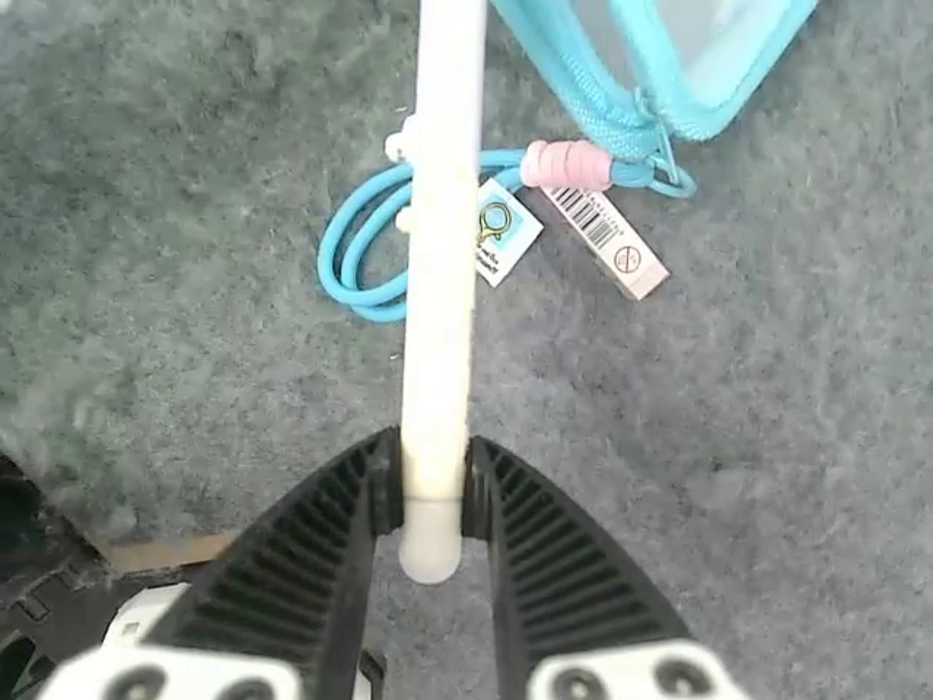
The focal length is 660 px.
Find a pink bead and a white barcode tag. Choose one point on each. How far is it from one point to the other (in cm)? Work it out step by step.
Pink bead: pixel (564, 164), depth: about 22.6 cm
White barcode tag: pixel (610, 236), depth: about 24.1 cm
Gap in the image plane: about 2.9 cm
Depth gap = 24.1 - 22.6 = 1.5 cm
Total distance = sqrt(gap in the image plane^2 + depth gap^2) = sqrt(2.9^2 + 1.5^2) = 3.3 cm
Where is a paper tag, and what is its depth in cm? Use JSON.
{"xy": [510, 226], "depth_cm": 24.6}
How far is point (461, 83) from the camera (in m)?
0.12
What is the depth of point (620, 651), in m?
0.08
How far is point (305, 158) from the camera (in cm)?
23.4
